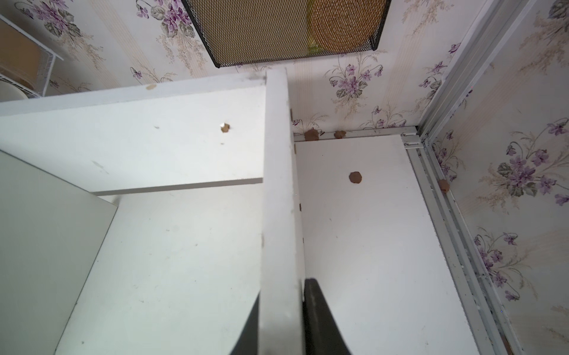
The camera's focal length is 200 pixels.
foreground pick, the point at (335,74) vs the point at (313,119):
the point at (335,74)
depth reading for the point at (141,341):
14.6cm
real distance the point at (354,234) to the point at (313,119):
29.7cm
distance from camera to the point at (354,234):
41.4cm
